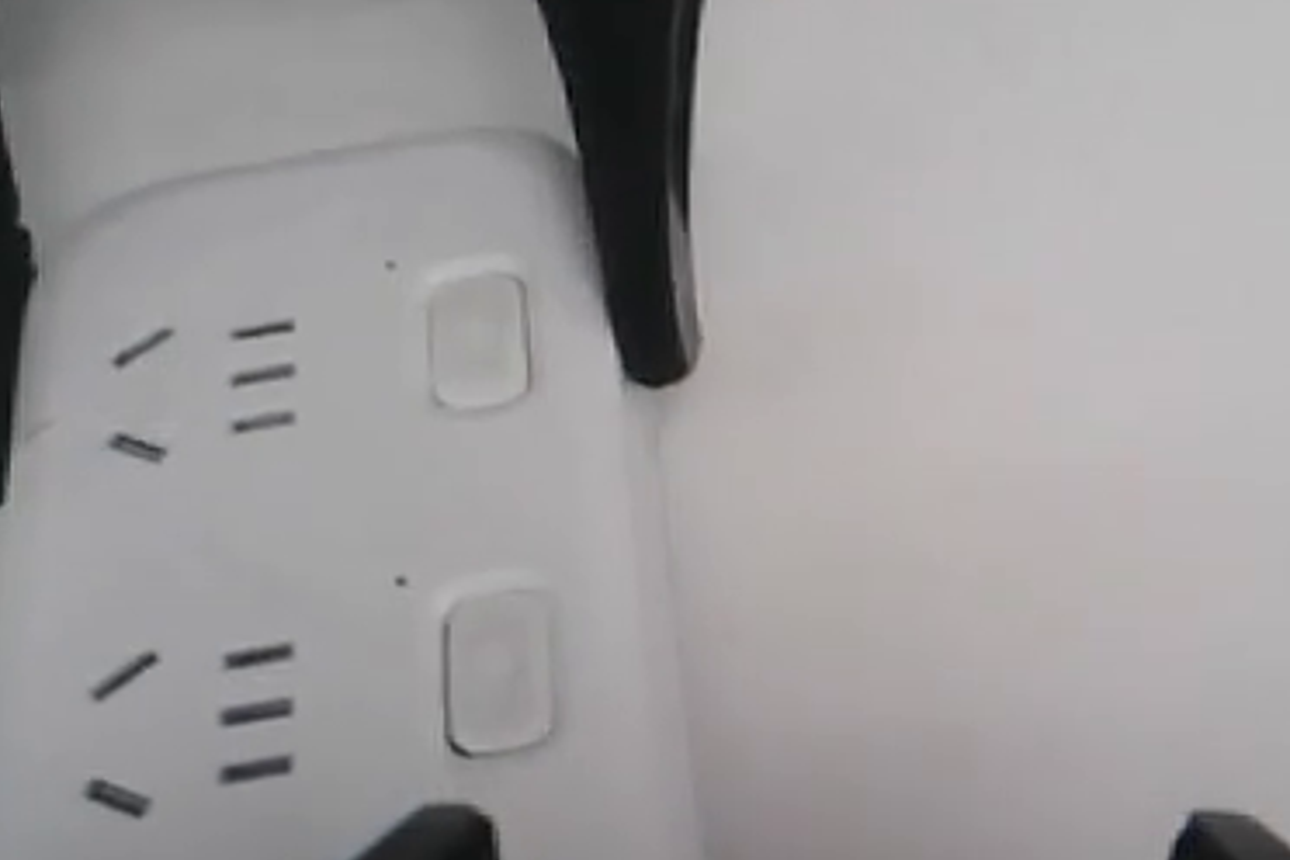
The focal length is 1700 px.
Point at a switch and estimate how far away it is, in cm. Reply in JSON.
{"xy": [476, 317], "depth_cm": 19.9}
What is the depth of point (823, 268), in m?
0.23
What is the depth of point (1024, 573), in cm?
20.8
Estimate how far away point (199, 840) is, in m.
0.17
